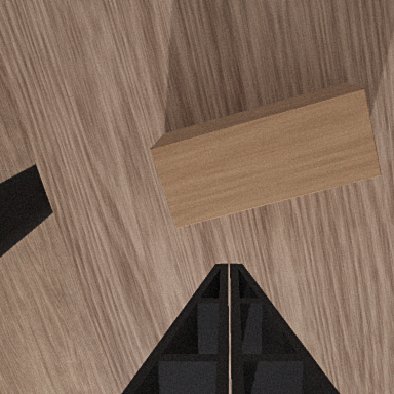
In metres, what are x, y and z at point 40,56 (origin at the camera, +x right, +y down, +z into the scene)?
(-0.110, -0.099, 0.324)

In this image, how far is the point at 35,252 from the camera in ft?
3.670

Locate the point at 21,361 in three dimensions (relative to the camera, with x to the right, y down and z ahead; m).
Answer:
(-0.461, 0.435, 1.222)

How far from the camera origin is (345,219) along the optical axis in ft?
1.112

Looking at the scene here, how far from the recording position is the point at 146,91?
1.065 feet

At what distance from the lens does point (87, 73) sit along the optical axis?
0.325 metres

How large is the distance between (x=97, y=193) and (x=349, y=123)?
0.192 metres

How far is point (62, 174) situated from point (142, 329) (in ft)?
0.477

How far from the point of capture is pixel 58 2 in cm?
31.2

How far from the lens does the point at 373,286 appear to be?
354 millimetres

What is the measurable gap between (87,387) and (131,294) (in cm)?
98.4

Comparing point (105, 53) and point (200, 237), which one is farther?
point (200, 237)

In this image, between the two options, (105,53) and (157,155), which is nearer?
(157,155)

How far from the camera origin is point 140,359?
395mm

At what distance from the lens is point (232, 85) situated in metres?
0.317

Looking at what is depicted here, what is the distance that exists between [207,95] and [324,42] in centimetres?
8.7

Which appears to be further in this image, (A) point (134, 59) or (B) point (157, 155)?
(A) point (134, 59)
